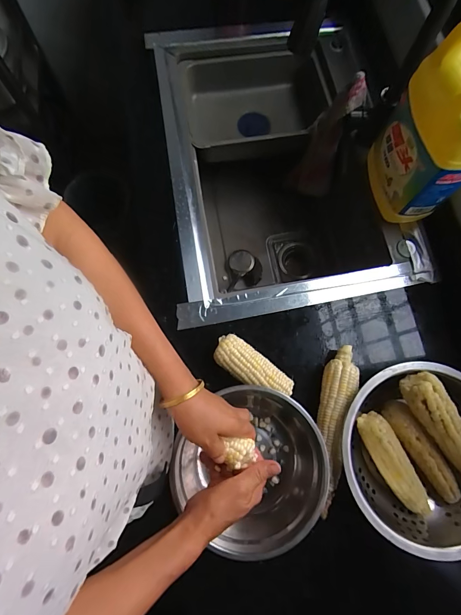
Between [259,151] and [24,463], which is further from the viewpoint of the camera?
[259,151]

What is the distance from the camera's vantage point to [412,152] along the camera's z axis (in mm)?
518

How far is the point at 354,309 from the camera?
0.594 meters

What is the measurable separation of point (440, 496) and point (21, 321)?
0.638m

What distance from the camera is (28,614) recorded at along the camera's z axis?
140 mm

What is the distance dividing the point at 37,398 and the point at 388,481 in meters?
0.536

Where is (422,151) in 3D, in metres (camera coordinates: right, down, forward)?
(0.304, -0.249, 0.499)

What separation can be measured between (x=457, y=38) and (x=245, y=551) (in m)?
0.783

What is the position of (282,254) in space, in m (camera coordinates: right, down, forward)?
(0.147, -0.148, 0.883)

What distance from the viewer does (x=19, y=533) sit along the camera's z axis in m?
0.138

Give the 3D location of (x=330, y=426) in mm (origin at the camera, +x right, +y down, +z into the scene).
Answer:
(158, 187, 492)

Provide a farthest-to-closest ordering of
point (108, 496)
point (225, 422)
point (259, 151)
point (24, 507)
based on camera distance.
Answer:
1. point (259, 151)
2. point (225, 422)
3. point (108, 496)
4. point (24, 507)

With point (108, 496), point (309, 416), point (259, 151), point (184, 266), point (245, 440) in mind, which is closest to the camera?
point (108, 496)

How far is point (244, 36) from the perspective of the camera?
763mm

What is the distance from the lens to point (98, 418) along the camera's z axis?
19.5 cm

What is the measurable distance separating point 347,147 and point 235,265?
0.374 metres

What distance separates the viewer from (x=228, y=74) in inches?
32.05

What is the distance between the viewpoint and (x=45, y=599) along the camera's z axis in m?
0.148

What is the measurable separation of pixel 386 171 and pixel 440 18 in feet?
0.717

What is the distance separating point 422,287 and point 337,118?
1.292 feet

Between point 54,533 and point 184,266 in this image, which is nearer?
point 54,533

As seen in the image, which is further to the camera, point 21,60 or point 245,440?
point 21,60

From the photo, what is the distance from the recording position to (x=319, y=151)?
752 mm
